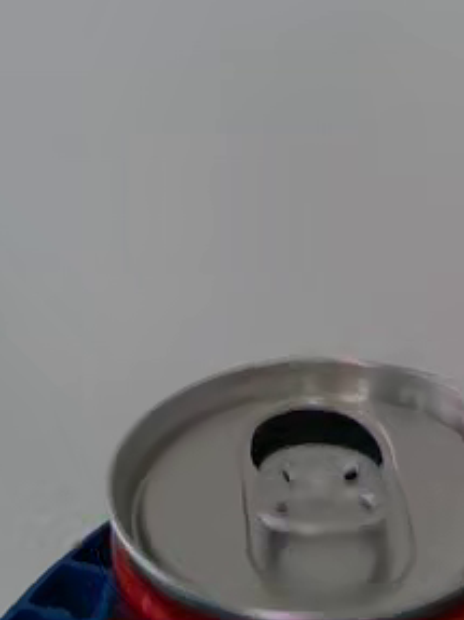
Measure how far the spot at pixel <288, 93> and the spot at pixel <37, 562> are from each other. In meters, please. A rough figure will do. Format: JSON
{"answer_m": 0.28}
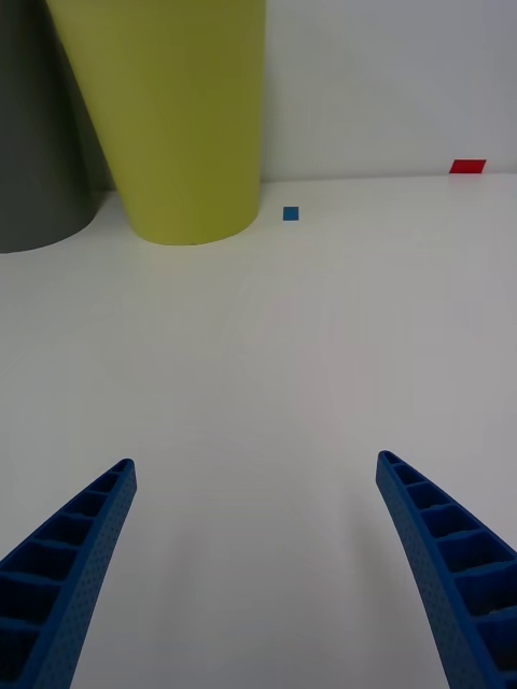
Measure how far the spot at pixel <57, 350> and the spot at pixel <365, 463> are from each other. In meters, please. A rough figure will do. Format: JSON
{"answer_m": 0.25}
